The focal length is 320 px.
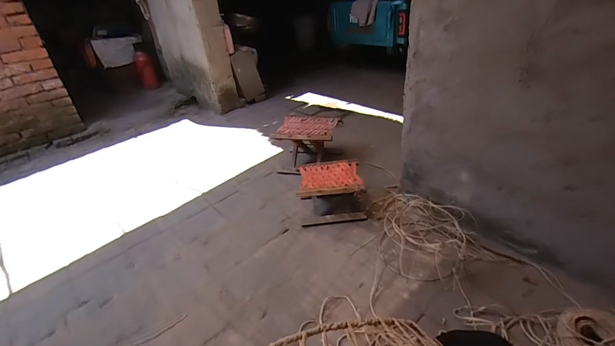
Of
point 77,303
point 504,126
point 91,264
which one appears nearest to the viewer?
point 504,126

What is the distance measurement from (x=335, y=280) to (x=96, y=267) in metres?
0.981

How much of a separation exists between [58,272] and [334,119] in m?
1.460

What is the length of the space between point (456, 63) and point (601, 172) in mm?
538

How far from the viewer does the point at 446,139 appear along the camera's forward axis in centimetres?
121.4

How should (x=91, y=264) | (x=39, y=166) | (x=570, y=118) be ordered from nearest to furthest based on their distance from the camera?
(x=570, y=118)
(x=91, y=264)
(x=39, y=166)

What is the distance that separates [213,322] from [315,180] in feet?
2.160

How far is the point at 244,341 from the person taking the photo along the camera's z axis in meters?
0.985

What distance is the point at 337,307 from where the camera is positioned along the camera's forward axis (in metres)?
1.067

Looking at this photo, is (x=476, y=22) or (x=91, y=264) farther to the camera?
(x=91, y=264)

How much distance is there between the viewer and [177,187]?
5.974 ft

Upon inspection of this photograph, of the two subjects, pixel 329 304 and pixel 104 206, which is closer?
pixel 329 304

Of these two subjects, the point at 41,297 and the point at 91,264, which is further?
the point at 91,264

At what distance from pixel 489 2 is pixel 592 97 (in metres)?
0.381

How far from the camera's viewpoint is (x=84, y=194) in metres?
1.863

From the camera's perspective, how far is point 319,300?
1078mm

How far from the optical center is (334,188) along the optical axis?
1333mm

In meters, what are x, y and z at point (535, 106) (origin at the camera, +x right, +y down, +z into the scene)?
(0.691, -0.202, 0.975)

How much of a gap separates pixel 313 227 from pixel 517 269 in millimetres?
776

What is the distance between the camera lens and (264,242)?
1359 millimetres

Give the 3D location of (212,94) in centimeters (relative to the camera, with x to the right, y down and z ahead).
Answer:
(-77.6, -64.1, 263.2)

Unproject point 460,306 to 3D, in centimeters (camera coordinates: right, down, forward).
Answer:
(50.5, 44.1, 106.4)

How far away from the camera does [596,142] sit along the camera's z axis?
924mm
